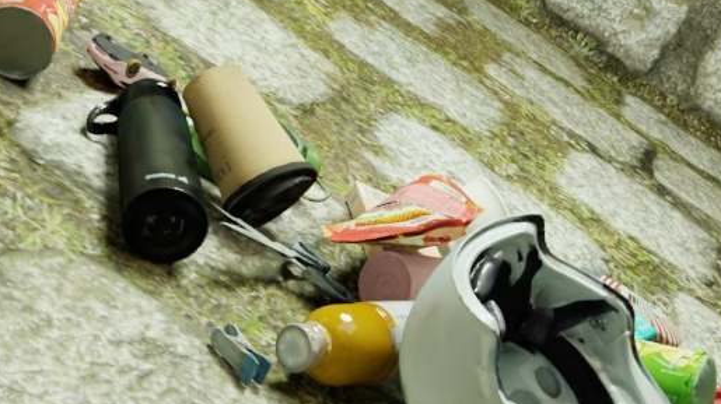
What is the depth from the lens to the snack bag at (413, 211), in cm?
119.3
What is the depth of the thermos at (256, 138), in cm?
116.8
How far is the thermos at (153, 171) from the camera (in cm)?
110.5
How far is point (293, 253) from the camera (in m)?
1.108
